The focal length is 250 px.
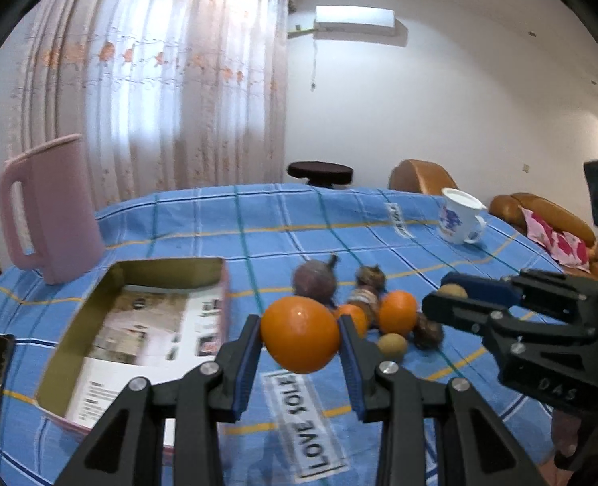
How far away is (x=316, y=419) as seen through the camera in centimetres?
14.2

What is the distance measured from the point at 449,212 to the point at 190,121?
4.498 ft

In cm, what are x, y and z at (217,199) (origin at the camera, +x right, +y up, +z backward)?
(-14.7, 8.0, -42.2)

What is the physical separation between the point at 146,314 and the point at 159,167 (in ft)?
3.665

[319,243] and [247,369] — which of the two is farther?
[319,243]

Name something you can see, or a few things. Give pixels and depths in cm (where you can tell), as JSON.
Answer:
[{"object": "table", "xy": [386, 241], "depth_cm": 41.8}, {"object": "open box", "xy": [117, 290], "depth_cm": 23.2}, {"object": "mug", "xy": [458, 222], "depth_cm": 41.9}, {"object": "jug", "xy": [54, 210]}]

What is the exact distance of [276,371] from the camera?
18.1 centimetres

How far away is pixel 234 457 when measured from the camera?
0.363 ft

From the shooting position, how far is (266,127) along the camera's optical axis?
2057mm

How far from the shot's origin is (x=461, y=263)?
1.193ft

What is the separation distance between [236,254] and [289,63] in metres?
2.620

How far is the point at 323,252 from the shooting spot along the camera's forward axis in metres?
0.366

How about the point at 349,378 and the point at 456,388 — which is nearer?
the point at 456,388

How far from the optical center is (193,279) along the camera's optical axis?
0.850 feet

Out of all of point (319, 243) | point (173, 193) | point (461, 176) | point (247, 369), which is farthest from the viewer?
point (461, 176)

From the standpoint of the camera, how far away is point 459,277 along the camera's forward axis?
0.137m

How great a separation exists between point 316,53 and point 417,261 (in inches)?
103.52

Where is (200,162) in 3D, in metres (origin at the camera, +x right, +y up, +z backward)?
(-0.576, 0.480, -1.312)
